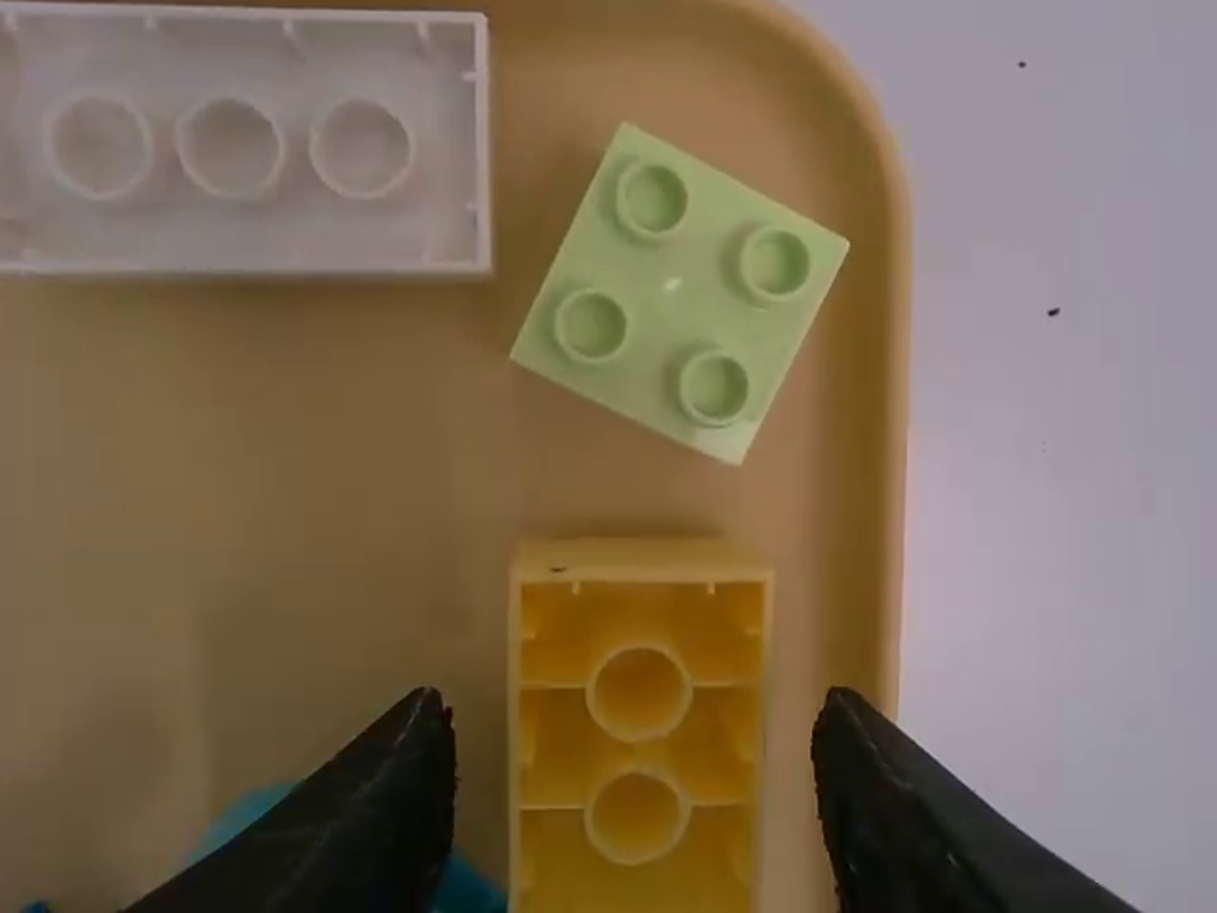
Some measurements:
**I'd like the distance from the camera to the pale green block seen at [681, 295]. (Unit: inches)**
About 3.6 in.

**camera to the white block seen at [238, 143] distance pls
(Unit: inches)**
About 3.7 in.

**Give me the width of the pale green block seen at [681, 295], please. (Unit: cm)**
About 3.2 cm.

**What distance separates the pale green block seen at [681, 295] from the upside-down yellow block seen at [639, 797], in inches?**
About 2.5 in.

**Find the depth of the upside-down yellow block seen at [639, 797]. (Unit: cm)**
About 9.5 cm.

